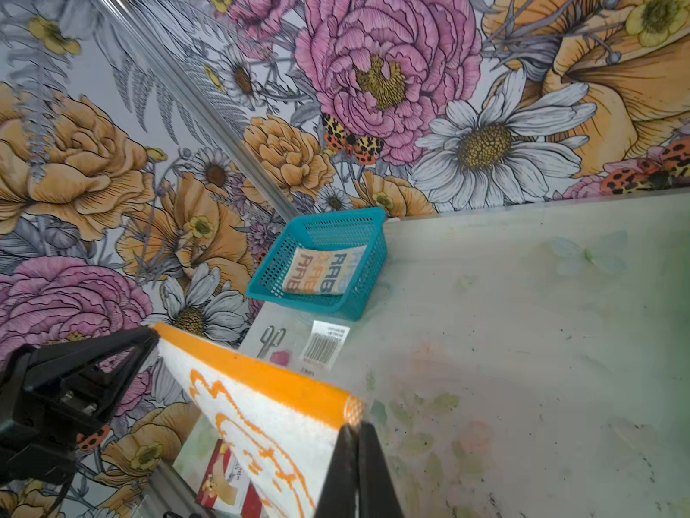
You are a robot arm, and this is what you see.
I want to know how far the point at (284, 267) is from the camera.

84.5 centimetres

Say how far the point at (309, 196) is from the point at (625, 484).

86.3 centimetres

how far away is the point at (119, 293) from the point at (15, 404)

54.6 centimetres

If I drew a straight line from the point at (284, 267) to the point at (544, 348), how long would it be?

64.6 centimetres

